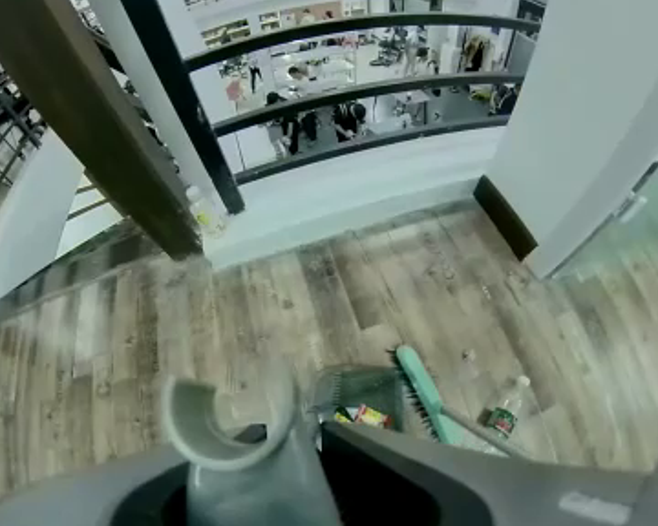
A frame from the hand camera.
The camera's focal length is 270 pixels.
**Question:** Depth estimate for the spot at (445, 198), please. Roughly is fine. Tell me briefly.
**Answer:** I'd estimate 1031 mm.

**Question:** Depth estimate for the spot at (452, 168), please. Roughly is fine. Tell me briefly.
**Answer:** I'd estimate 1014 mm.

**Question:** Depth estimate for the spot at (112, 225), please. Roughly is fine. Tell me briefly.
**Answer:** I'd estimate 1914 mm.

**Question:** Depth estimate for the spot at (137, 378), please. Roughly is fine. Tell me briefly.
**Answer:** I'd estimate 720 mm.

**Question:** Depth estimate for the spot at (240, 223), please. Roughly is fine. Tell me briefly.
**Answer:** I'd estimate 908 mm.

